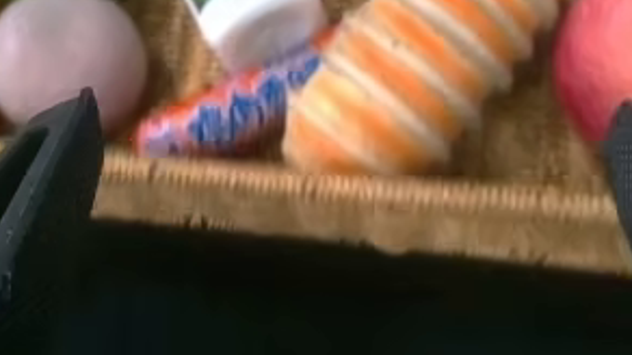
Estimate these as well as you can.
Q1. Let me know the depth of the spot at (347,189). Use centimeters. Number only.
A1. 23.3

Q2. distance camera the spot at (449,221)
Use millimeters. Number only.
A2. 254

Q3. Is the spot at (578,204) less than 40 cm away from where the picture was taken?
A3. yes

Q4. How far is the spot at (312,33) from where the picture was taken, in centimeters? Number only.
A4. 29.7

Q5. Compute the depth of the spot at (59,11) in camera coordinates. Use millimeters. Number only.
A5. 296

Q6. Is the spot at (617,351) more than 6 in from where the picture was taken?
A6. yes

